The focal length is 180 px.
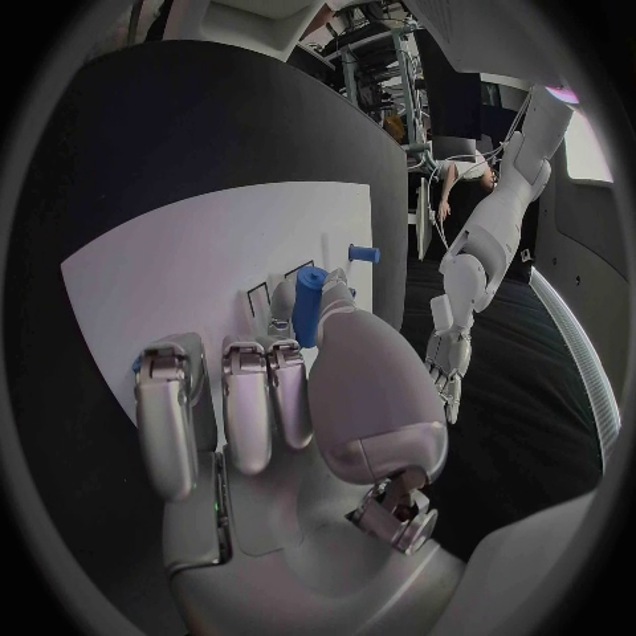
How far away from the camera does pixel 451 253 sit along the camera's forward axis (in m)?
0.266

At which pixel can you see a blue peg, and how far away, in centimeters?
[362, 253], 23.9 centimeters

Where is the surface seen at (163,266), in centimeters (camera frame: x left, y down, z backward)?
(9.8, -2.7, -9.1)

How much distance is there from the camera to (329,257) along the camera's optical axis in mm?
223

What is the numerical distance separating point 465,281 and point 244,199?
32.0 cm

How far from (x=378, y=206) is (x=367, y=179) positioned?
0.223 feet

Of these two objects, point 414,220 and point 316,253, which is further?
point 414,220

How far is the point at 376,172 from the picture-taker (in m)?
0.324

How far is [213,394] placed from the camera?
0.131m

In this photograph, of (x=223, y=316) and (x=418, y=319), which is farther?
(x=418, y=319)

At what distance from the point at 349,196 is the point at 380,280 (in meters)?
0.218

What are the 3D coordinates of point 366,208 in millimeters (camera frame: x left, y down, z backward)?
(-97, -160, -295)

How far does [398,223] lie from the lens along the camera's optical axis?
1.598 ft

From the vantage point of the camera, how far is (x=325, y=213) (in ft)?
0.683

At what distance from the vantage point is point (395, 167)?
42.1cm

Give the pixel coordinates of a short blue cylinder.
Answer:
(309, 302)

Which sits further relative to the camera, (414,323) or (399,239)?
(414,323)

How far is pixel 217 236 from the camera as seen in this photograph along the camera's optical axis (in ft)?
0.389

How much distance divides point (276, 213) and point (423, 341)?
132.8 centimetres
